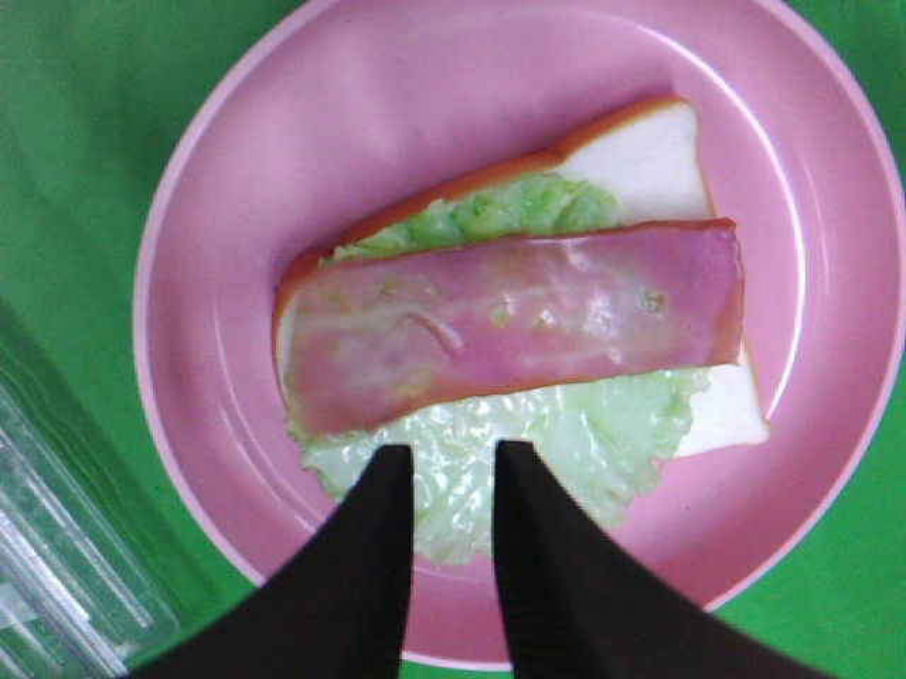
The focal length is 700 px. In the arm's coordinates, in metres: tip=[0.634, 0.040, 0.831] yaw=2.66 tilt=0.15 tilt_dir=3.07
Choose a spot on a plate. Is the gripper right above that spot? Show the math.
Plate: at (426, 99)
Where the gripper would land: (411, 354)
Offset right in the image ≈ 0.006 m
Offset up in the image ≈ 0.064 m
Image right, in the arm's axes = (cos(yaw), sin(yaw)) = (cos(2.66), sin(2.66)) = (-0.886, 0.463)
Image up, in the arm's axes = (-sin(yaw), cos(yaw)) = (-0.463, -0.886)
Move = offset right × image right + offset up × image up = 0.006 × (-0.886, 0.463) + 0.064 × (-0.463, -0.886) = (-0.035, -0.054) m
New position = tip + move = (0.634, 0.040) + (-0.035, -0.054) = (0.599, -0.014) m
Distance to move = √((-0.035)² + (-0.054)²) = 0.064 m
Lined up (within 0.02 m)? 0.064 ≥ 0.02, so no
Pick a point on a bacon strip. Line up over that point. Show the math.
Bacon strip: at (517, 326)
Where the gripper would land: (411, 354)
Offset right in the image ≈ 0.028 m
Offset up in the image ≈ 0.008 m
Image right, in the arm's axes = (cos(yaw), sin(yaw)) = (cos(2.66), sin(2.66)) = (-0.886, 0.463)
Image up, in the arm's axes = (-sin(yaw), cos(yaw)) = (-0.463, -0.886)
Move = offset right × image right + offset up × image up = 0.028 × (-0.886, 0.463) + 0.008 × (-0.463, -0.886) = (-0.029, 0.006) m
New position = tip + move = (0.634, 0.040) + (-0.029, 0.006) = (0.605, 0.046) m
Distance to move = √((-0.029)² + 0.006²) = 0.030 m
Lined up to begin with (within 0.02 m)? 0.030 ≥ 0.02, so no
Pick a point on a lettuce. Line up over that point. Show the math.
Lettuce: at (566, 432)
Where the gripper would land: (411, 354)
Offset right in the image ≈ 0.045 m
Offset up in the image ≈ -0.025 m
Image right, in the arm's axes = (cos(yaw), sin(yaw)) = (cos(2.66), sin(2.66)) = (-0.886, 0.463)
Image up, in the arm's axes = (-sin(yaw), cos(yaw)) = (-0.463, -0.886)
Move = offset right × image right + offset up × image up = 0.045 × (-0.886, 0.463) + (-0.025) × (-0.463, -0.886) = (-0.028, 0.043) m
New position = tip + move = (0.634, 0.040) + (-0.028, 0.043) = (0.606, 0.083) m
Distance to move = √((-0.028)² + 0.043²) = 0.051 m
Lined up to begin with (within 0.02 m)? 0.051 ≥ 0.02, so no
